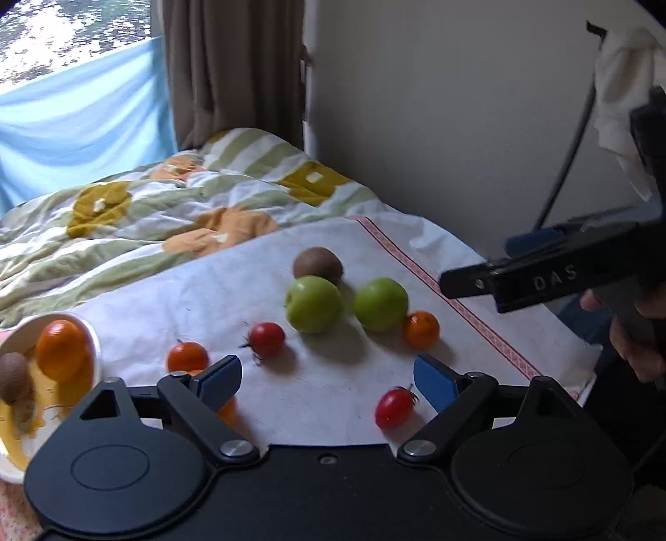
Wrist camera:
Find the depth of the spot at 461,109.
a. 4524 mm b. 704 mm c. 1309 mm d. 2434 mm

b. 704 mm

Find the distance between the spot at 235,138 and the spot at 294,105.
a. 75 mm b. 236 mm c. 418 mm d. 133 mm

c. 418 mm

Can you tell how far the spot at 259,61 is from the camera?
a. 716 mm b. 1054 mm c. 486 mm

b. 1054 mm

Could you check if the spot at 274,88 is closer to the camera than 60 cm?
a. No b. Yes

a. No

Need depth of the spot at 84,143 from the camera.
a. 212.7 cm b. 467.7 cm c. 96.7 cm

c. 96.7 cm

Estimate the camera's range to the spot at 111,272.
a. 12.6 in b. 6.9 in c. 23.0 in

c. 23.0 in

